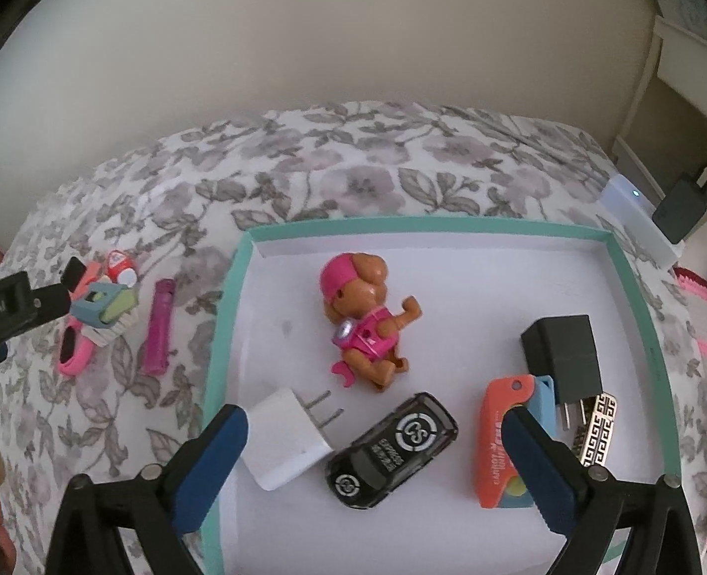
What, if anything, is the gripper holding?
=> Nothing
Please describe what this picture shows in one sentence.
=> A gripper is positioned over a white tray with a teal rim that holds a toy dog, a toy car, power adapters and other small items, on a table covered with a patterned cloth.
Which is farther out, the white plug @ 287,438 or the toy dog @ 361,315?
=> toy dog
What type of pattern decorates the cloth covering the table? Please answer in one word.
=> Floral
